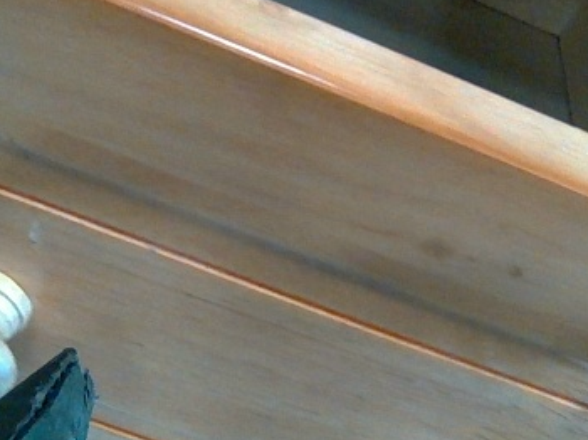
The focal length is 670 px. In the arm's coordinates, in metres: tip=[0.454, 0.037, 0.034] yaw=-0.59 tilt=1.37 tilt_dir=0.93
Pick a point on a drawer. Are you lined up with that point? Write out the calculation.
Drawer: at (343, 277)
Where the gripper would land if lowered straight down: (345, 366)
Offset right in the picture ~ -0.004 m
Offset up in the picture ~ 0.008 m
Picture right, in the arm's axes = (cos(yaw), sin(yaw)) = (cos(-0.59), sin(-0.59)) = (0.831, -0.556)
Picture up, in the arm's axes = (-sin(yaw), cos(yaw)) = (0.556, 0.831)
Move = offset right * picture right + offset up * picture up = -0.004 * (0.831, -0.556) + 0.008 * (0.556, 0.831) = (0.001, 0.009) m
New position = tip + move = (0.454, 0.037) + (0.001, 0.009) = (0.455, 0.046) m
Distance to move = sqrt(0.001**2 + 0.009**2) = 0.009 m
Lined up (within 0.02 m)? 0.009 < 0.02, so yes
